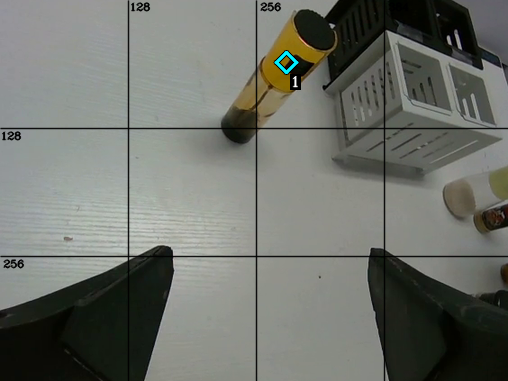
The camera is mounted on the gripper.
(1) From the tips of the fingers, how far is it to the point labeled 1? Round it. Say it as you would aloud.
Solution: twenty centimetres
